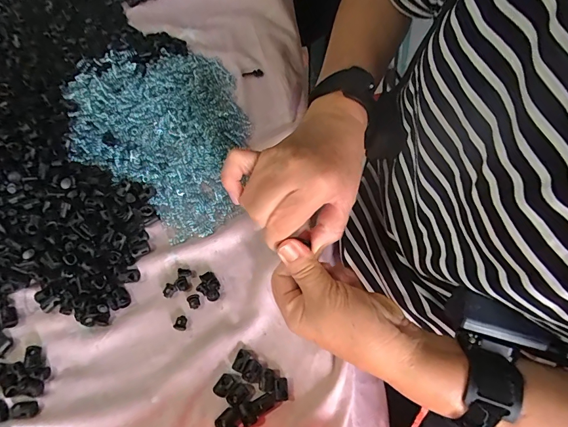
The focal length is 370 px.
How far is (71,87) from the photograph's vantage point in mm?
476

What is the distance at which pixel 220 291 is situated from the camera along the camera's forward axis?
1.267 ft

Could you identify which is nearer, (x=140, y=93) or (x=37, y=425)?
(x=37, y=425)

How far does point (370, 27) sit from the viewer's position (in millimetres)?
364

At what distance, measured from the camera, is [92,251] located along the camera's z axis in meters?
0.380

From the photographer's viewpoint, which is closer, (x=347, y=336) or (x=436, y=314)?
(x=347, y=336)

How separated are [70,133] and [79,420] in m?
0.303

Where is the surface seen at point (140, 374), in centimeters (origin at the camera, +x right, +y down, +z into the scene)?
(-13.8, 15.4, 35.1)

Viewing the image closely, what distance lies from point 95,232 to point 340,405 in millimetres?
304

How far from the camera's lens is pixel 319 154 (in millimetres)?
288

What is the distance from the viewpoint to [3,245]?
1.232ft

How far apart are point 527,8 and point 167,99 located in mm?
394

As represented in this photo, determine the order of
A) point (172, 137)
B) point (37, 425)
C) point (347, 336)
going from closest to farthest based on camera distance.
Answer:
point (347, 336)
point (37, 425)
point (172, 137)

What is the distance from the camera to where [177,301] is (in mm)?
380

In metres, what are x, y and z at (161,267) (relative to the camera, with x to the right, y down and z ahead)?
(-0.133, 0.059, 0.397)

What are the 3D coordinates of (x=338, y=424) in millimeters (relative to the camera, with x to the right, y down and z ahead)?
(49, 191, 331)

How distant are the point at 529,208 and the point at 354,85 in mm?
176

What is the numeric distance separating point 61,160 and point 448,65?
39.4cm

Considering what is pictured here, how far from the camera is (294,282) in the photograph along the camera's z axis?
31.2 cm

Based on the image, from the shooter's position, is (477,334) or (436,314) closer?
(477,334)

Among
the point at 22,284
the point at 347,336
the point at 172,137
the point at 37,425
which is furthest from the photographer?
the point at 172,137

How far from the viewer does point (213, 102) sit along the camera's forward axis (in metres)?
0.486

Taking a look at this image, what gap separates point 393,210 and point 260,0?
0.416 meters
